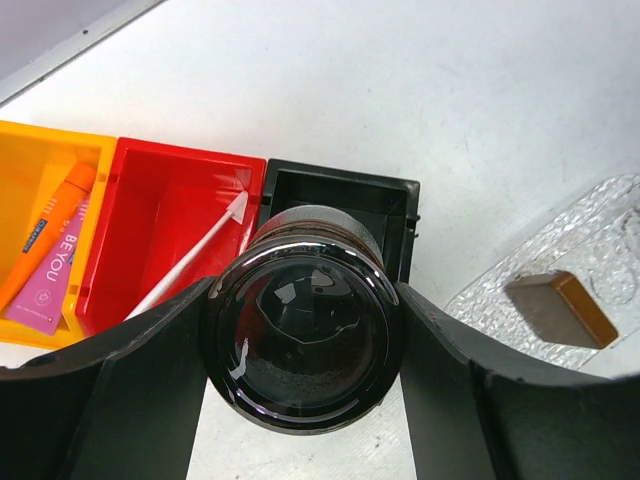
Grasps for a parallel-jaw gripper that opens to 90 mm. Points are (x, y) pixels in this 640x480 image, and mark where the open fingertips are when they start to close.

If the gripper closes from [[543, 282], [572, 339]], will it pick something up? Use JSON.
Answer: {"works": false, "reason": "too_narrow"}

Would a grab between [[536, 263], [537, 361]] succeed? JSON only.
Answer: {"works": false, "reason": "slips"}

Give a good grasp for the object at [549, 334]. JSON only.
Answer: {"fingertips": [[520, 267], [599, 355]]}

